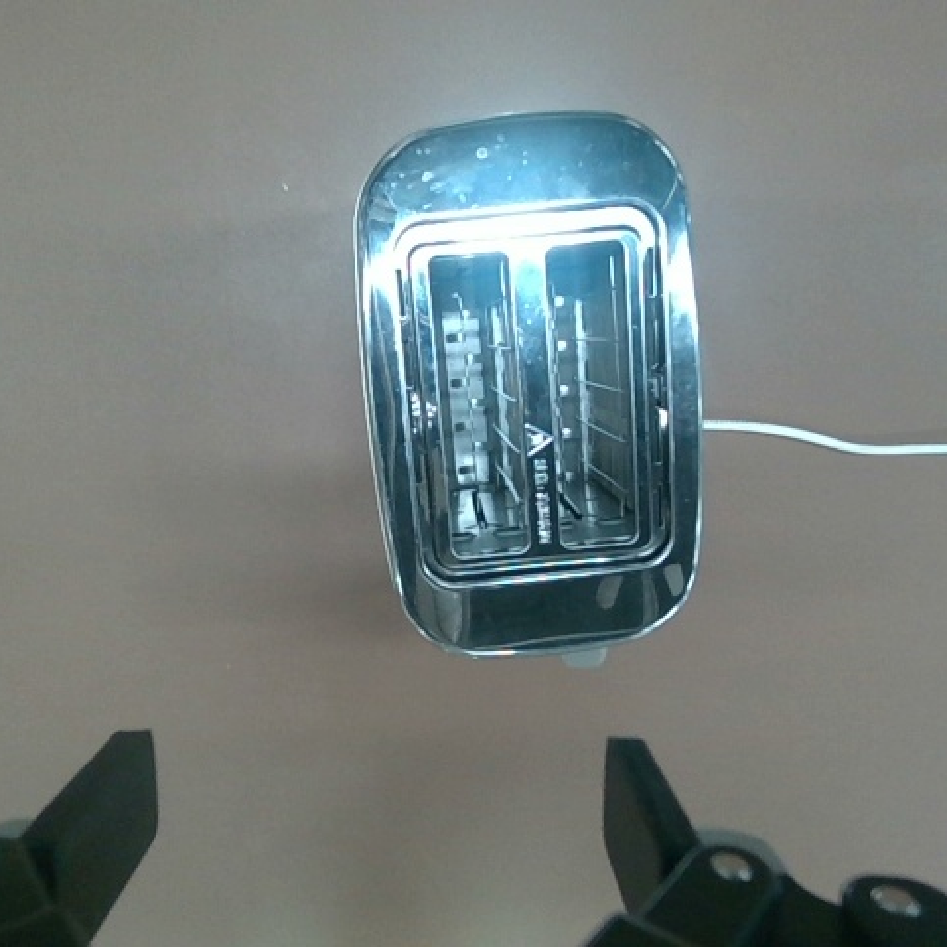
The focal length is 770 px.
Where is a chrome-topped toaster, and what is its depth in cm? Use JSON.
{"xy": [531, 377], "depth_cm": 34.8}
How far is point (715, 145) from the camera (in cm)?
50.4
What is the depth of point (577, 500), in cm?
42.9
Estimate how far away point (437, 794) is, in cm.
58.5
